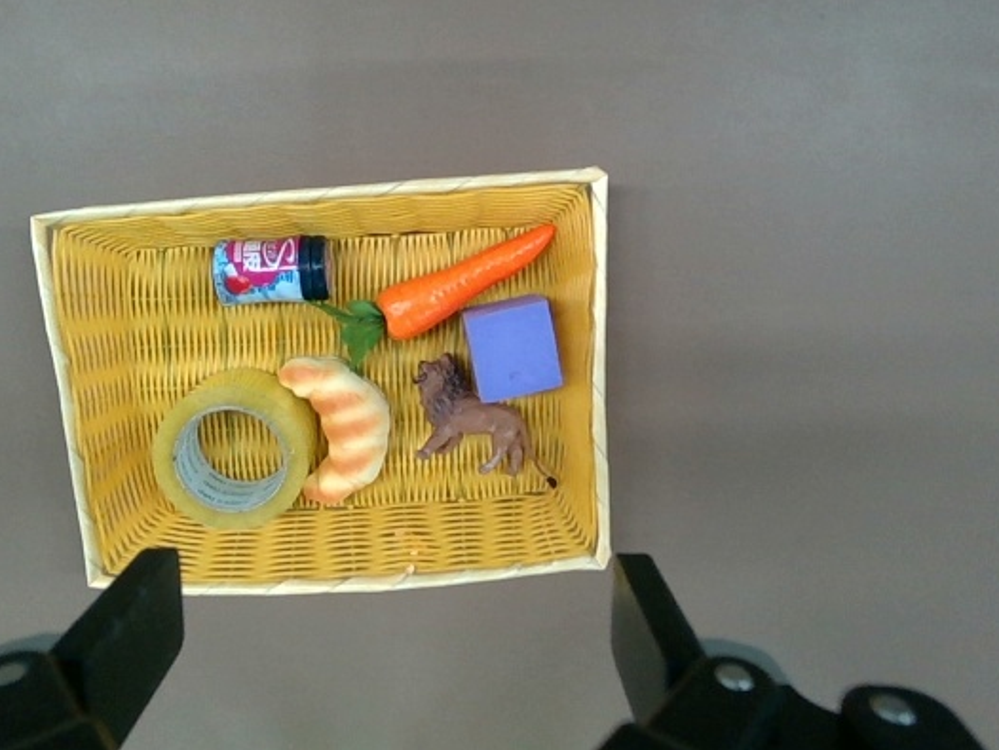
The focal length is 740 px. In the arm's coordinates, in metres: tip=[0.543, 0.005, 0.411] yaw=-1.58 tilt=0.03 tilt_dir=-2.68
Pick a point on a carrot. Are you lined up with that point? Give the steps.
Carrot: pixel (416, 304)
Where the gripper would land: (426, 313)
Gap right in the picture ≈ -0.007 m
Gap up in the picture ≈ 0.006 m
Picture right, in the arm's axes = (cos(yaw), sin(yaw)) = (cos(-1.58), sin(-1.58)) = (-0.009, -1.000)
Picture up, in the arm's axes = (-sin(yaw), cos(yaw)) = (1.000, -0.009)
Move = gap right · picture right + gap up · picture up = -0.007 · (-0.009, -1.000) + 0.006 · (1.000, -0.009) = (0.006, 0.007) m
Target = tip + move = (0.543, 0.005) + (0.006, 0.007) = (0.549, 0.012) m
Length of the move = √(0.006² + 0.007²) = 0.009 m
Lined up (within 0.02 m)? 0.009 < 0.02, so yes
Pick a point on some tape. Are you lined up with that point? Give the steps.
Tape: pixel (226, 504)
Where the gripper would land: (426, 313)
Gap right in the picture ≈ -0.151 m
Gap up in the picture ≈ -0.141 m
Picture right, in the arm's axes = (cos(yaw), sin(yaw)) = (cos(-1.58), sin(-1.58)) = (-0.009, -1.000)
Picture up, in the arm's axes = (-sin(yaw), cos(yaw)) = (1.000, -0.009)
Move = gap right · picture right + gap up · picture up = -0.151 · (-0.009, -1.000) + (-0.141) · (1.000, -0.009) = (-0.140, 0.152) m
Target = tip + move = (0.543, 0.005) + (-0.140, 0.152) = (0.403, 0.157) m
Length of the move = √((-0.140)² + 0.152²) = 0.207 m
Lined up (within 0.02 m)? 0.207 ≥ 0.02, so no
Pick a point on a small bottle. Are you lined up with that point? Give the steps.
Small bottle: pixel (285, 270)
Where the gripper would land: (426, 313)
Gap right in the picture ≈ -0.097 m
Gap up in the picture ≈ 0.033 m
Picture right, in the arm's axes = (cos(yaw), sin(yaw)) = (cos(-1.58), sin(-1.58)) = (-0.009, -1.000)
Picture up, in the arm's axes = (-sin(yaw), cos(yaw)) = (1.000, -0.009)
Move = gap right · picture right + gap up · picture up = -0.097 · (-0.009, -1.000) + 0.033 · (1.000, -0.009) = (0.034, 0.097) m
Target = tip + move = (0.543, 0.005) + (0.034, 0.097) = (0.577, 0.102) m
Length of the move = √(0.034² + 0.097²) = 0.103 m
Lined up (within 0.02 m)? 0.103 ≥ 0.02, so no
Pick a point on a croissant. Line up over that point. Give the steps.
Croissant: pixel (354, 409)
Where the gripper would land: (426, 313)
Gap right in the picture ≈ -0.054 m
Gap up in the picture ≈ -0.071 m
Picture right, in the arm's axes = (cos(yaw), sin(yaw)) = (cos(-1.58), sin(-1.58)) = (-0.009, -1.000)
Picture up, in the arm's axes = (-sin(yaw), cos(yaw)) = (1.000, -0.009)
Move = gap right · picture right + gap up · picture up = -0.054 · (-0.009, -1.000) + (-0.071) · (1.000, -0.009) = (-0.071, 0.055) m
Target = tip + move = (0.543, 0.005) + (-0.071, 0.055) = (0.472, 0.060) m
Length of the move = √((-0.071)² + 0.055²) = 0.090 m
Lined up before the move (within 0.02 m)? 0.090 ≥ 0.02, so no
